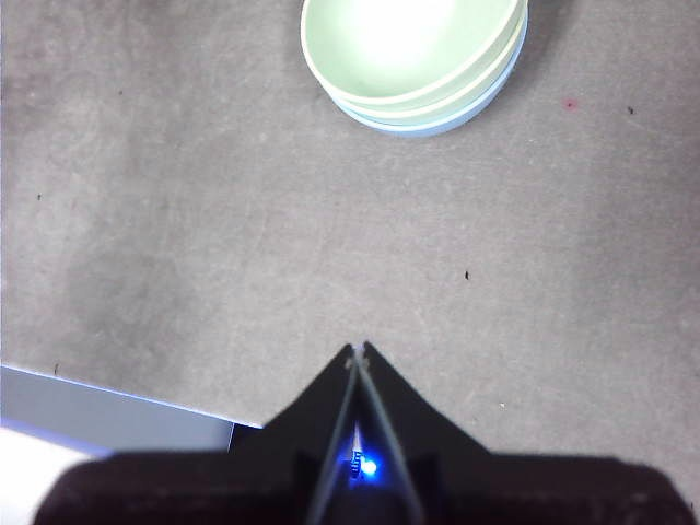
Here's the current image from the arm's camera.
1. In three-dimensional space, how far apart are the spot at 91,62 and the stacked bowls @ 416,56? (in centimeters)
31.0
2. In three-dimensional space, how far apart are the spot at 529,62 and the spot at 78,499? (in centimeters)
36.8
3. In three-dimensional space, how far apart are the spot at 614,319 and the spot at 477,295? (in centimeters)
8.3
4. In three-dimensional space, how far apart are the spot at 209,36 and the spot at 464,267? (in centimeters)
29.7
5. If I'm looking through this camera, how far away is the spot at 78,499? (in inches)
2.1
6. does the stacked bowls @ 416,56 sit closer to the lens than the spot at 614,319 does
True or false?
false
